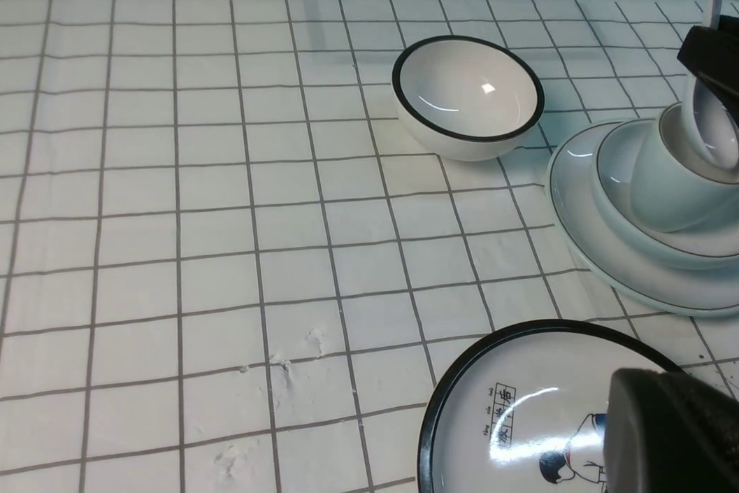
Estimate the true distance between the plate at x=515, y=418 and the bowl at x=468, y=91. No need to be exact. Spell it out.
Answer: twenty-six centimetres
Is the bowl at x=468, y=91's width bigger than 5.1 centimetres?
Answer: yes
Work out whether the bowl at x=468, y=91 or the plate at x=515, y=418 is the more distant one.
Answer: the bowl
